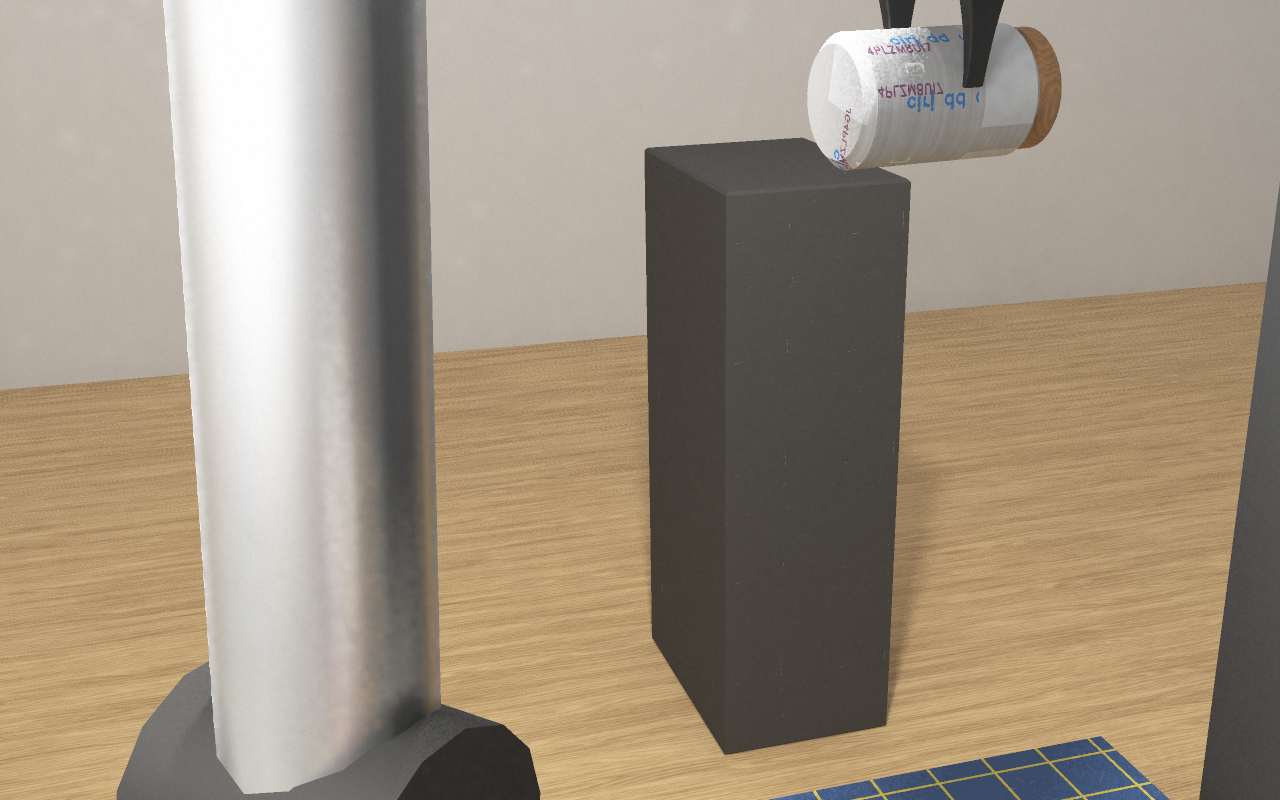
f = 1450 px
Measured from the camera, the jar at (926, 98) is 2.6 feet away.
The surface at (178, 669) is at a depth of 7.2 feet.
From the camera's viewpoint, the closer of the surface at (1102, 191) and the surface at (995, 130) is the surface at (995, 130).
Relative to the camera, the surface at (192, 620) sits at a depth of 7.7 feet.
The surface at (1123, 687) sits 6.9 feet from the camera.
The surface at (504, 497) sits 9.2 feet from the camera.
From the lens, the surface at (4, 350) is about 11.3 feet away.
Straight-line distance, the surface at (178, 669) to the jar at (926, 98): 5.7 feet.
